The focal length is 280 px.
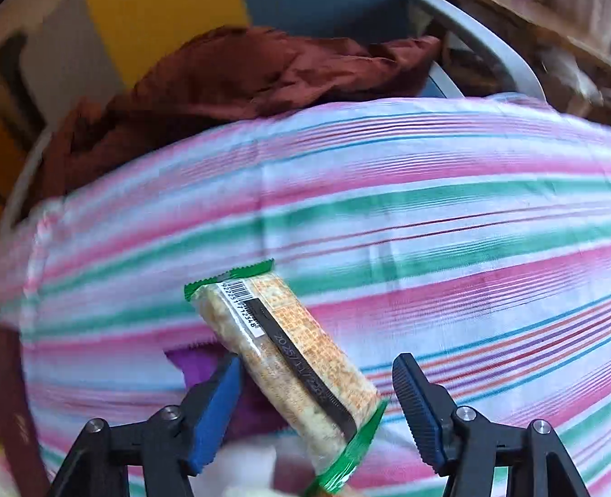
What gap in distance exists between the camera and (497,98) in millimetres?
221

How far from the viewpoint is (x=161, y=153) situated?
24.5cm

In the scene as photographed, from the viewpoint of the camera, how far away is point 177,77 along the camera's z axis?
0.28 m

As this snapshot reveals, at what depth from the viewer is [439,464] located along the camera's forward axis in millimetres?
52

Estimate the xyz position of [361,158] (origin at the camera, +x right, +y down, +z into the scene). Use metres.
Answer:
(0.039, -0.065, 0.192)

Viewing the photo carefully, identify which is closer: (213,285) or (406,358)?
(406,358)

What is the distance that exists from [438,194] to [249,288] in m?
0.13

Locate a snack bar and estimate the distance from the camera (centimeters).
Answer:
(292, 351), 11.8 centimeters

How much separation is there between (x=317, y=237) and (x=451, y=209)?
9.0cm

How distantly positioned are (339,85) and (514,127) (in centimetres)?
18.0

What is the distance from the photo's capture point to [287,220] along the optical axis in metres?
0.18

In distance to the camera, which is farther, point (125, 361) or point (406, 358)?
point (125, 361)

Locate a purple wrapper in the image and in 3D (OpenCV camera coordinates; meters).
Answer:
(196, 365), at (-0.057, 0.058, 0.127)

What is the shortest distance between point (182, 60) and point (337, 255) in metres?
0.33

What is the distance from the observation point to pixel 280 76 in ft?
0.94

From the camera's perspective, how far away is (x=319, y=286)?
160mm

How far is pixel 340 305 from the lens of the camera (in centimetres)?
15.3

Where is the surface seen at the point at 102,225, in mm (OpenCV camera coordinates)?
(-201, -29, 225)

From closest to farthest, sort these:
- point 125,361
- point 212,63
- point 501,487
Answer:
1. point 501,487
2. point 125,361
3. point 212,63
